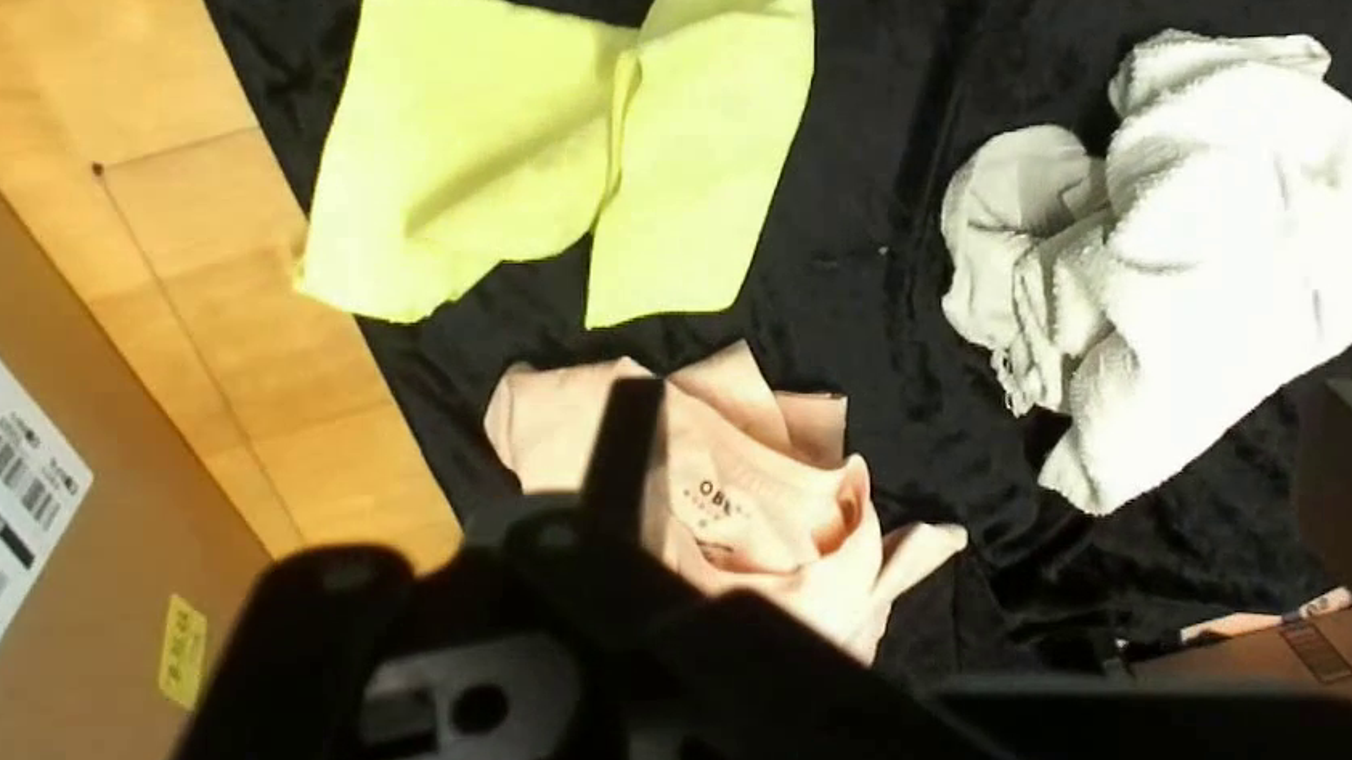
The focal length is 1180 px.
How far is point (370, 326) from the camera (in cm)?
56.7
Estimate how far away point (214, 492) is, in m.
0.58
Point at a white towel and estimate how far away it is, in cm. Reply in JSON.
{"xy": [1184, 264], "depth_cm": 49.3}
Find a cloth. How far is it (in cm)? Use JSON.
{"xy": [535, 124], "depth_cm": 52.4}
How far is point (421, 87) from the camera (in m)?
0.52
